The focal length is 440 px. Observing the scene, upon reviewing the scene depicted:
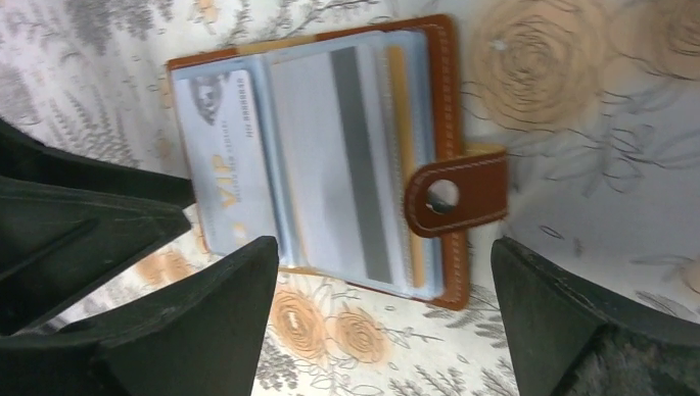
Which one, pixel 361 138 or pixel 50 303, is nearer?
pixel 361 138

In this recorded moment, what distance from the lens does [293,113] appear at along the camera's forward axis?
0.570 feet

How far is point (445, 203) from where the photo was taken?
126 mm

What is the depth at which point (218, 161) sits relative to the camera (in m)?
0.22

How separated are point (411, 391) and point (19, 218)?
176mm

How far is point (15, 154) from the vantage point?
0.744 ft

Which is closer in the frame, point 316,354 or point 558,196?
point 558,196

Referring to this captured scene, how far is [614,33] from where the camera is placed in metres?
0.11

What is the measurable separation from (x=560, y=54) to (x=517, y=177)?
39 millimetres

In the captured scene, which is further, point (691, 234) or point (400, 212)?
point (400, 212)

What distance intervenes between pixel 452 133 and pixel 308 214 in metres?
0.07

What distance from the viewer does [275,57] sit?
0.17m

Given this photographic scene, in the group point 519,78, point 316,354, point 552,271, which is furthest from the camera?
point 316,354

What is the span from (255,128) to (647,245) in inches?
5.90

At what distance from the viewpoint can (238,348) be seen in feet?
0.38

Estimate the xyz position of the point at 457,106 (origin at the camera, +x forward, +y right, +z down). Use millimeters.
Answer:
(141, 35, -30)

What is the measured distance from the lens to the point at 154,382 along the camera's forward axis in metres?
0.08

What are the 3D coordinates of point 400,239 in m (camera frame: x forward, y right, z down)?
(0.157, 0.018, 0.015)

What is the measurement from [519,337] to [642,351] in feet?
0.20

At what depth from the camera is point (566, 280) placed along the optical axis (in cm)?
10.1

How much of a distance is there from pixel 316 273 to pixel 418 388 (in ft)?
0.22

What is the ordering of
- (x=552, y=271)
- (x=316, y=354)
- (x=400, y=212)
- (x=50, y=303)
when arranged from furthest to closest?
1. (x=316, y=354)
2. (x=50, y=303)
3. (x=400, y=212)
4. (x=552, y=271)

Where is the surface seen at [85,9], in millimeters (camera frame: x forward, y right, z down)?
(275, -157, -113)
